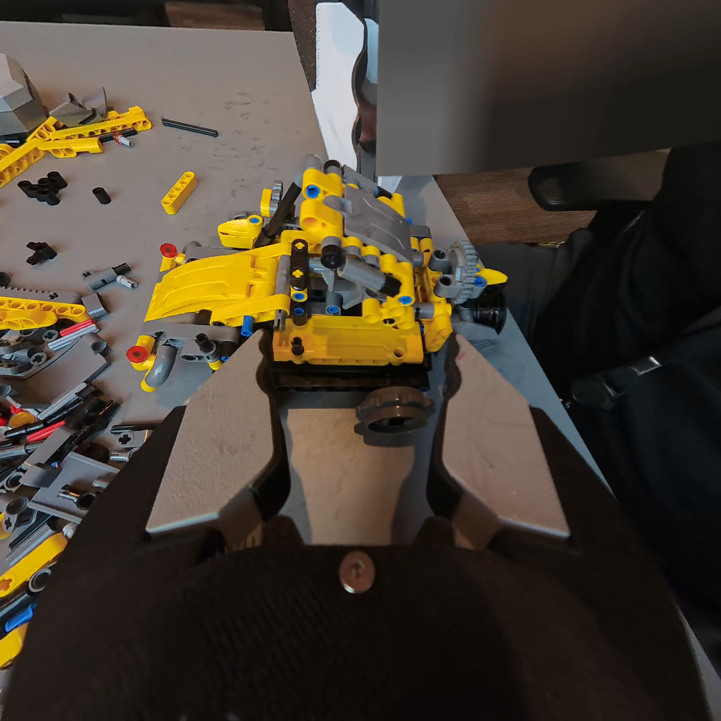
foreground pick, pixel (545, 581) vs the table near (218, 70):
pixel (545, 581)
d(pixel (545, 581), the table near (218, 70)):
462 mm
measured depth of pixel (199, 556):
56 mm
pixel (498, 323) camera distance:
159 mm
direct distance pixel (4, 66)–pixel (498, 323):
386 mm
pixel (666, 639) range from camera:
46 mm
